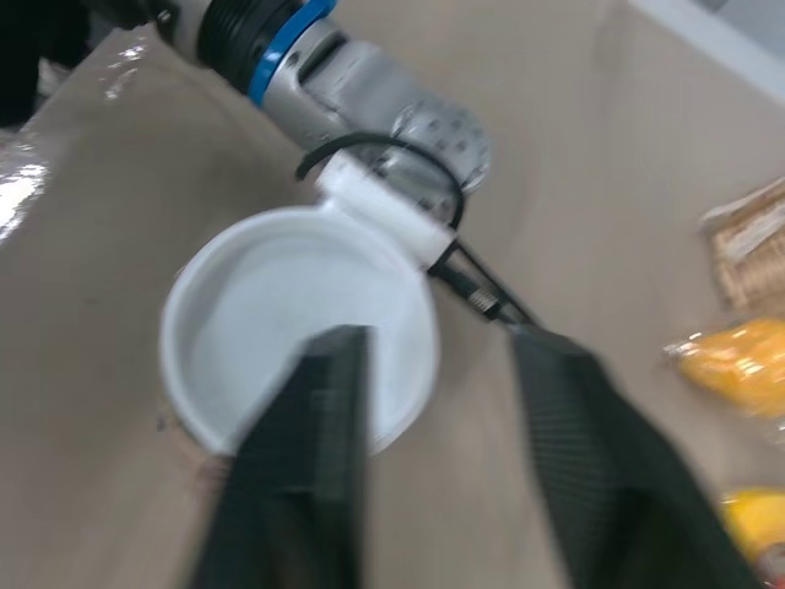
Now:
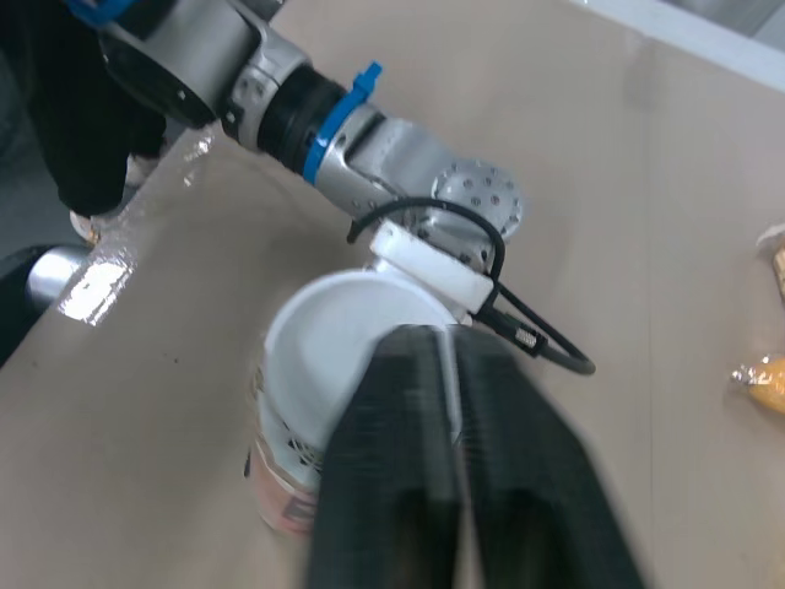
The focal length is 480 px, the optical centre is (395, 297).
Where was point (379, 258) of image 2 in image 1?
[329, 197]
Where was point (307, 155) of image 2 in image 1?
[253, 72]
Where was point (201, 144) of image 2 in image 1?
[131, 51]
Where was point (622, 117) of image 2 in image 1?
[588, 80]
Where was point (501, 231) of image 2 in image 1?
[463, 182]
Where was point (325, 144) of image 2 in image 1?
[276, 61]
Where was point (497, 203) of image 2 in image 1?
[463, 150]
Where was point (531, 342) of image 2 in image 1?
[486, 306]
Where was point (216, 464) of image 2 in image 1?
[133, 415]
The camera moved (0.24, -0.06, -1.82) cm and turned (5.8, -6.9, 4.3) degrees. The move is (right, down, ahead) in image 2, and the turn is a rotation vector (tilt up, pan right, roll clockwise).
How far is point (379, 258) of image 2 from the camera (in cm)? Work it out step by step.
Same point in image 1: (329, 197)
Lens distortion: small
Without the rotation = (329, 197) rotated by (-5.8, 6.9, -4.3) degrees = (382, 250)
Parallax in y = 250 - 258 = -8 px, too small to triangulate
Depth ~ 17.5 cm
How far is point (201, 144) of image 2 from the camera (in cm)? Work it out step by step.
Same point in image 1: (131, 51)
Lens distortion: small
Without the rotation = (131, 51) rotated by (-5.8, 6.9, -4.3) degrees = (197, 137)
Parallax in y = 137 - 144 = -7 px, too small to triangulate
Depth ~ 33.3 cm
